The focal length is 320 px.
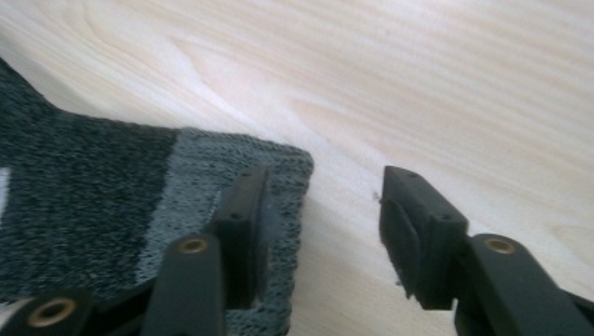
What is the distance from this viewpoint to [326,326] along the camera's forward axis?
5.92 inches

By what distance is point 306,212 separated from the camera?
165 mm

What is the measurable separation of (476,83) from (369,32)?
64 mm

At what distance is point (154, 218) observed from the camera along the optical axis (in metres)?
0.163

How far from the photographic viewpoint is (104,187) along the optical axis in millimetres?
168

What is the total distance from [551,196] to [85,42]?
0.894ft

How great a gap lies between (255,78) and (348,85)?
0.053m

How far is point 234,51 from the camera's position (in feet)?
0.622

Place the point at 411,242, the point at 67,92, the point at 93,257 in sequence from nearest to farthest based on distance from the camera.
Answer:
the point at 411,242
the point at 93,257
the point at 67,92

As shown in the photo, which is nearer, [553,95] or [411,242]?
[411,242]

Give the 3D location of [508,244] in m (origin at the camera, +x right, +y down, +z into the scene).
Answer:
(0.045, 0.017, 0.069)

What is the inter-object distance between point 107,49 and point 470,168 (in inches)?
8.55

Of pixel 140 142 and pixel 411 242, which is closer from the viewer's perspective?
pixel 411 242

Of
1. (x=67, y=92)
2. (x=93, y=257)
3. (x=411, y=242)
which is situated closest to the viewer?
(x=411, y=242)

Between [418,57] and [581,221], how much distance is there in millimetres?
113

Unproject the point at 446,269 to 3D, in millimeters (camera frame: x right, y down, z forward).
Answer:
(34, 24, 74)

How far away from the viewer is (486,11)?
0.597 ft

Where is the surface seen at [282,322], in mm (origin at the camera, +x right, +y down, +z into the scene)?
(-6, 66, 138)

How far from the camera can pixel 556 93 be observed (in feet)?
0.550

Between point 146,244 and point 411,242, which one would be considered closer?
point 411,242

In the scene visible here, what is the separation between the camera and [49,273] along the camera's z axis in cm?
15.5

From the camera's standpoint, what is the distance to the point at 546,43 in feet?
0.573

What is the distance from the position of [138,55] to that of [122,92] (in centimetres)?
2.5
